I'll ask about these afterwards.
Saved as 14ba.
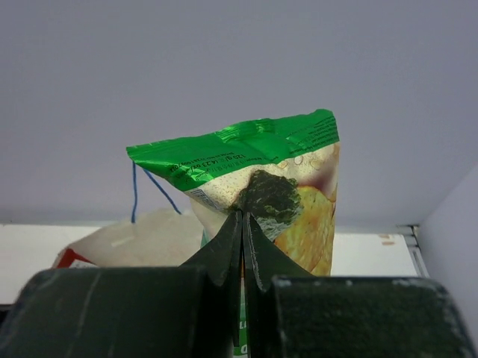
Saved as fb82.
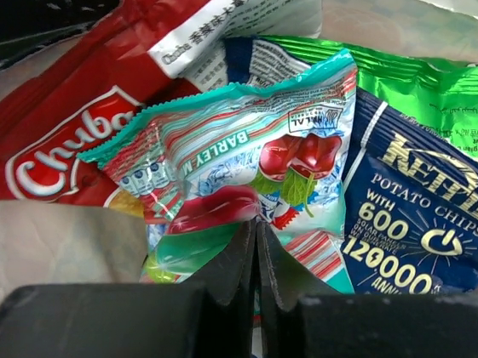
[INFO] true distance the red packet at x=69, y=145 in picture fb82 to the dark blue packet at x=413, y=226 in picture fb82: 5.9 inches
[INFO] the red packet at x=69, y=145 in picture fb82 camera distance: 5.7 inches
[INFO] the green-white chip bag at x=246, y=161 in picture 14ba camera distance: 6.2 inches
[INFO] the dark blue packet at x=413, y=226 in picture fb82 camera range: 5.3 inches
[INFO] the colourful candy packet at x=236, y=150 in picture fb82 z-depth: 4.9 inches
